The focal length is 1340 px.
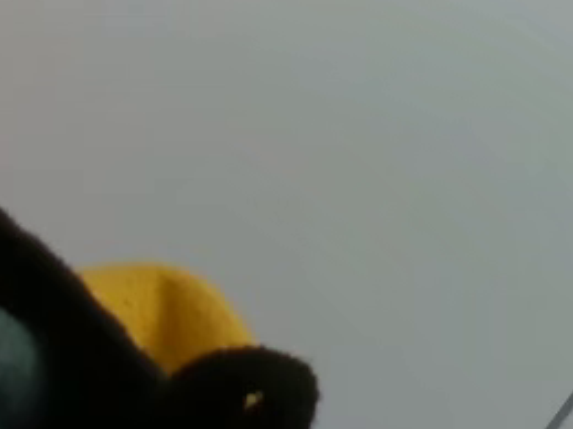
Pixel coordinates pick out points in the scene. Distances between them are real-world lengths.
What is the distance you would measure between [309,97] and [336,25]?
0.03 meters

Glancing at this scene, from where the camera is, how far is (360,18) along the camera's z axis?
48.2 cm

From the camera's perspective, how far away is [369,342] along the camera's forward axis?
0.48 meters

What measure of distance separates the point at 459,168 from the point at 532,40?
0.188 ft

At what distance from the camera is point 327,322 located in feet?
1.56

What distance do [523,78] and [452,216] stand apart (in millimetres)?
60

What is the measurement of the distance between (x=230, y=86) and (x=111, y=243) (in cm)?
6.8

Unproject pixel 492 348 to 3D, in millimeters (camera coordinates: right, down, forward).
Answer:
(77, 50, 496)

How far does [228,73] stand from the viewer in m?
0.47

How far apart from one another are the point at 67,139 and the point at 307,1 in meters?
0.10

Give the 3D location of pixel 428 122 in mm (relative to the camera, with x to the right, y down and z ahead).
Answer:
(52, -34, 489)

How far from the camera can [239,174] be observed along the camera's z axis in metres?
0.47

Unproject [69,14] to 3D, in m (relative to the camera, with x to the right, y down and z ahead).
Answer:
(-0.071, -0.066, 0.449)

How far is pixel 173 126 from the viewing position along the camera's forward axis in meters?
0.46

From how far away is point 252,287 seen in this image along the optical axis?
1.525 ft

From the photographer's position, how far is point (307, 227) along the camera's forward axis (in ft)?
1.55

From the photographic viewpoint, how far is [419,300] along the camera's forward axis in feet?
1.60

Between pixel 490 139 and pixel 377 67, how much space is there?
0.05m
